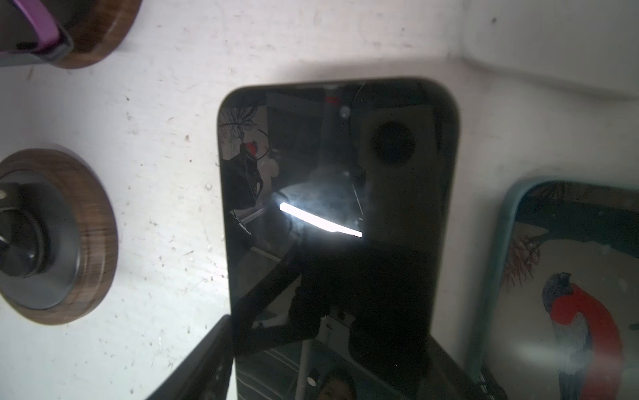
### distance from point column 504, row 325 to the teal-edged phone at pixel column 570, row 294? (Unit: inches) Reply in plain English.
Going straight from point column 504, row 325 to the teal-edged phone at pixel column 570, row 294 covers 0.9 in.

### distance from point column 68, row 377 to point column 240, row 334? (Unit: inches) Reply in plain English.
Going straight from point column 68, row 377 to point column 240, row 334 covers 5.8 in.

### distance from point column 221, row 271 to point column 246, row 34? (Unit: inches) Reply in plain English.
Going straight from point column 221, row 271 to point column 246, row 34 covers 4.1 in.

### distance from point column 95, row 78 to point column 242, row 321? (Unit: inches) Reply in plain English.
Going straight from point column 95, row 78 to point column 242, row 321 covers 5.5 in.

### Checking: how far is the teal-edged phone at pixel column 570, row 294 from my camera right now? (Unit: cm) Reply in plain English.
The teal-edged phone at pixel column 570, row 294 is at a depth of 7.8 cm.

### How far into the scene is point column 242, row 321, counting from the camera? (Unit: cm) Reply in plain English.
The camera is separated from point column 242, row 321 by 8.5 cm.

